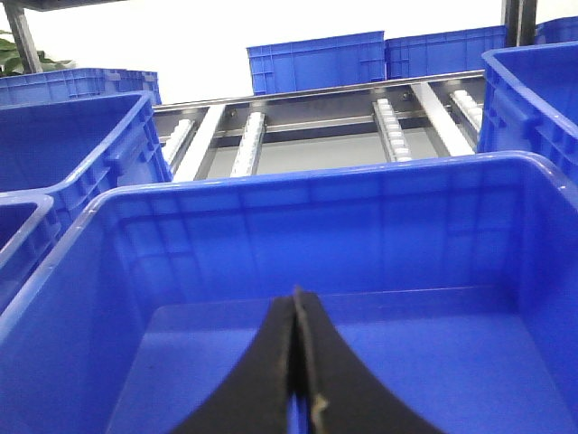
Input: Depth reading at point x=367, y=194? Answer in a sentence.
Output: Seen from the camera, point x=367, y=194 lies at a depth of 17.1 inches.
Input: Depth to point x=126, y=123, please. Tell me briefly.
Output: Point x=126, y=123 is at a depth of 24.7 inches.
Input: Tell me the distance from the viewpoint to point x=242, y=407. Answer in a sentence.
Output: From the look of it, point x=242, y=407 is 2.7 inches from the camera.
Input: Seen from the camera, which is farther off, point x=68, y=196 or point x=387, y=76? Answer in a sentence.
Output: Measured from the camera, the farther of point x=68, y=196 and point x=387, y=76 is point x=387, y=76.
